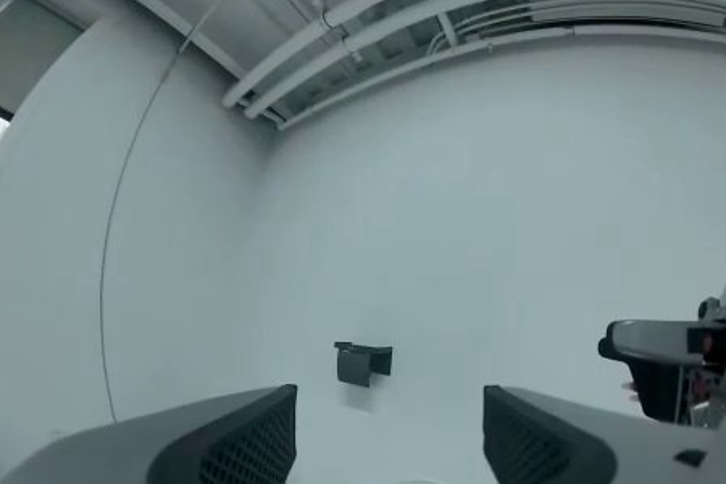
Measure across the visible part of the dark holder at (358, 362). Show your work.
Physical size ≈ 18.1 cm
Opposite edges: (337, 364), (391, 364)
Size in the image = 391 - 337 = 54 px
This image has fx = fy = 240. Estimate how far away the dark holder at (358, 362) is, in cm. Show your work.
Depth = focal length · physical size / size in the image = 240 · 18.1 / 54 = 80.4 cm
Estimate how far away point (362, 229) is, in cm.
102.9
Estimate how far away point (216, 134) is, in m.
1.32
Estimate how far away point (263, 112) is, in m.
1.49
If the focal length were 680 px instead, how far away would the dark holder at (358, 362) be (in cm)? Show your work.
Depth = focal length · physical size / size in the image = 680 · 18.1 / 54 = 227.9 cm
